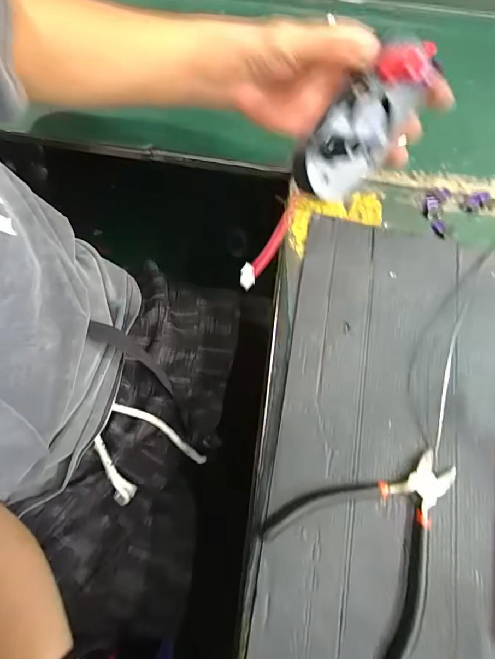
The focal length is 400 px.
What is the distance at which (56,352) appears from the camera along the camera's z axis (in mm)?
348

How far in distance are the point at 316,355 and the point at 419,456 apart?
0.113 meters

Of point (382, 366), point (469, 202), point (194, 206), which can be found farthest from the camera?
point (194, 206)

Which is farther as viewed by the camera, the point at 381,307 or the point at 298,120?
the point at 381,307

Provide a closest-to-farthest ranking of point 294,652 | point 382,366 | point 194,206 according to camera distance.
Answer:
point 294,652, point 382,366, point 194,206

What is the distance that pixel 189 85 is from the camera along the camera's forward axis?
0.309 meters

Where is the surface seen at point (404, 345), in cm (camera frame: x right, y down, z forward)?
(14.1, 0.8, 38.3)

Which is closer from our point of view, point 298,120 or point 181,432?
point 298,120

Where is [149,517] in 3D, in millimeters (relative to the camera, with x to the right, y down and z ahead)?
(-109, 197, 454)

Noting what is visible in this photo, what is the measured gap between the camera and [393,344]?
0.382m

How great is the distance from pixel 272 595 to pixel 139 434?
191mm

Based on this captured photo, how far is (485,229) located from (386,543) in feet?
1.013

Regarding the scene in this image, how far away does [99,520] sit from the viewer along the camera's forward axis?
42.1 cm

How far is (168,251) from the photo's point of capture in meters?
0.843

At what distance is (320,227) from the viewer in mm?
398

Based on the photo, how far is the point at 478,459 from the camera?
14.26 inches

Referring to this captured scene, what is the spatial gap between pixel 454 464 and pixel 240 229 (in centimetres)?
58.7

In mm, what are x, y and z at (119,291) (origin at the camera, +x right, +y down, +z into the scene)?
(-151, -50, 456)

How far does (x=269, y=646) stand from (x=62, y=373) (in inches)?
10.38

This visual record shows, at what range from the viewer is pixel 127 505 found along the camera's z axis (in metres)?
0.441

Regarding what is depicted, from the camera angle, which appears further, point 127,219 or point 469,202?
point 127,219

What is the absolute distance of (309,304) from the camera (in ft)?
1.259

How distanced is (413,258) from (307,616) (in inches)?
12.35
